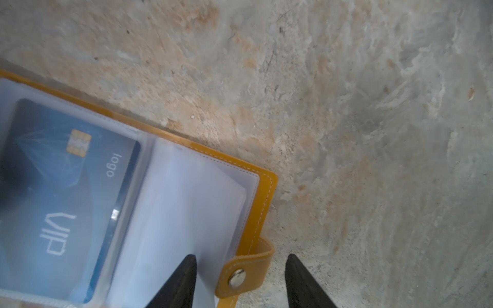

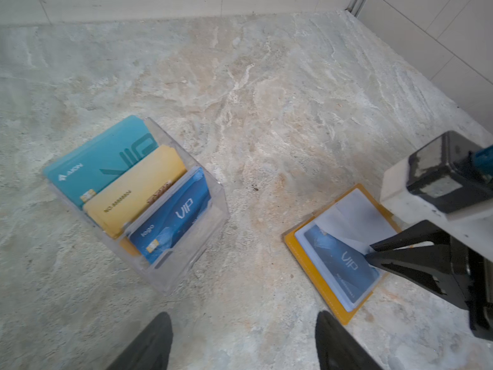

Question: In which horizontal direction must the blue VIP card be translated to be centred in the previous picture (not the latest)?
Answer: right

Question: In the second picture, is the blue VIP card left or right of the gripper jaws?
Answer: left

